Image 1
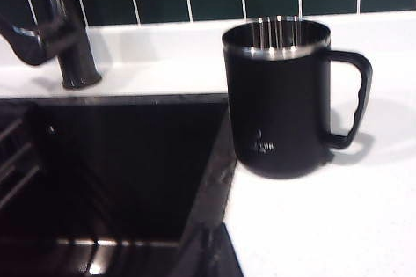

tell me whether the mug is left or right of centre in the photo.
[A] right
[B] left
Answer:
[A] right
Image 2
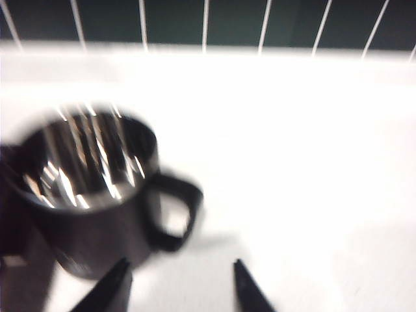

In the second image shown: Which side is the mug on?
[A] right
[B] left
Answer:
[B] left
